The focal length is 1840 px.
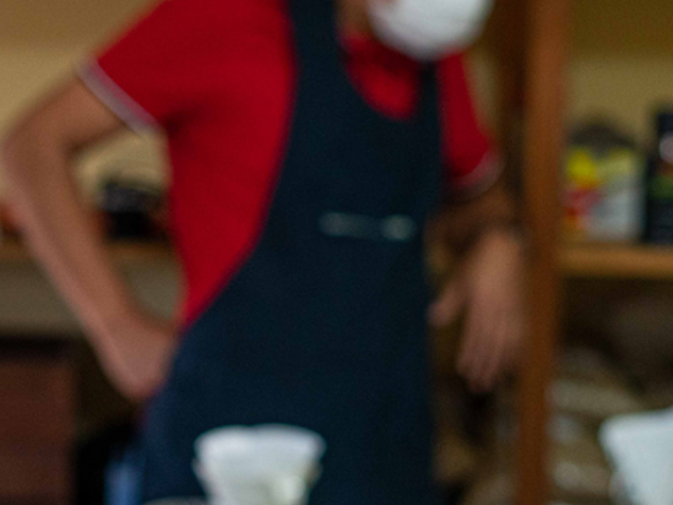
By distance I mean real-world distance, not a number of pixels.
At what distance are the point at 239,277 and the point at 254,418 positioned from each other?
0.73 ft

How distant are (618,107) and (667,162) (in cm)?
47

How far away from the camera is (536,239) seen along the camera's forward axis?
3621mm

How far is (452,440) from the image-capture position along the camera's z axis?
3.72 metres

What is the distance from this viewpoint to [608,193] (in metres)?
3.78

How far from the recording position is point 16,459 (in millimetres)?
3527

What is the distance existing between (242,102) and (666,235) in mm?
1141

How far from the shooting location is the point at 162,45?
2.90 meters

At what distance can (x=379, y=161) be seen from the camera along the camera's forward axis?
9.65 feet

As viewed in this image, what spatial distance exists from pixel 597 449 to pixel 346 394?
3.07 feet

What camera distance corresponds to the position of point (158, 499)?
2.83 m

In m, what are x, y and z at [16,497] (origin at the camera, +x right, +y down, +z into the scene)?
(-0.62, 0.48, 3.53)

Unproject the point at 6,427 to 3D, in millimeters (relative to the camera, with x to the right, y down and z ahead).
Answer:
(-634, 339, 3517)

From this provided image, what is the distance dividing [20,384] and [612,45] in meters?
1.51

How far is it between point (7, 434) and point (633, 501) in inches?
60.2

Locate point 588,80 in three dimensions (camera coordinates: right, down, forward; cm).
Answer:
(53, -37, 413)

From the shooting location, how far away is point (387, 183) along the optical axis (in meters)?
2.95

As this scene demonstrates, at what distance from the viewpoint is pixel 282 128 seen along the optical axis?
9.50ft
